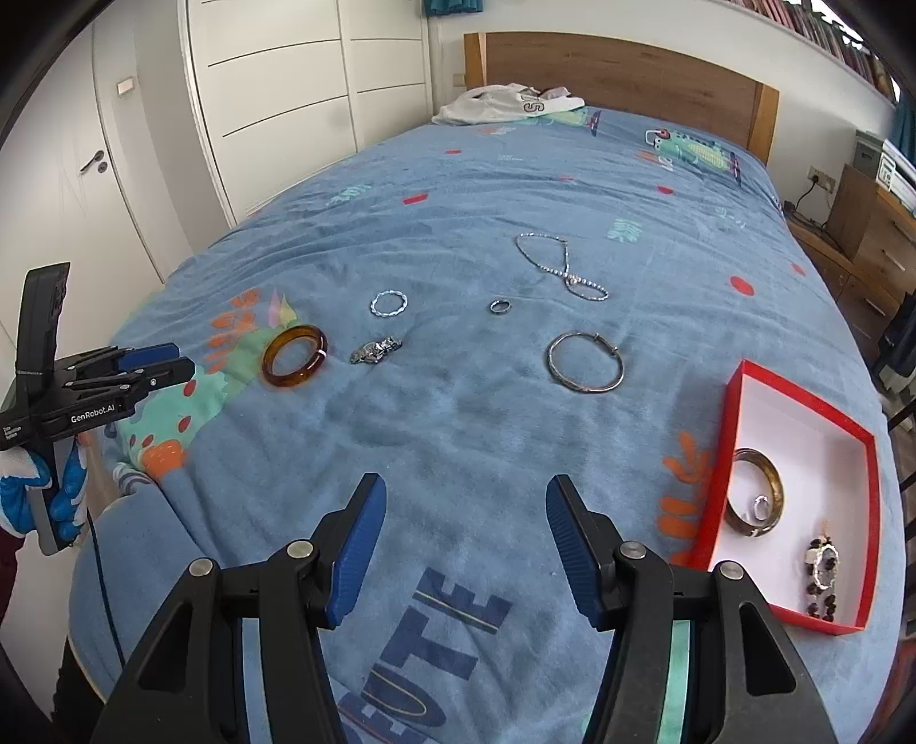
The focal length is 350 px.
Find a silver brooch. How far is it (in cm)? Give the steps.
Position in the image: (373, 352)
Opposite edges: (350, 360), (402, 343)
Size in pixels = sqrt((402 - 350)^2 + (360 - 343)^2) = 55 px
True size ≈ 5.3 cm
Distance from the camera = focal length * true size / size in pixels = 350 * 5.3 / 55 = 33.7 cm
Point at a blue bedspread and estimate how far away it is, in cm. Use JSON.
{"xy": [465, 634], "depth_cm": 18.0}
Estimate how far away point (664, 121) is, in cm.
95.9
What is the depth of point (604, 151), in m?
0.808
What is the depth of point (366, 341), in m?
0.341
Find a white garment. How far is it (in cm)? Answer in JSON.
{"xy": [488, 104], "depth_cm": 109.7}
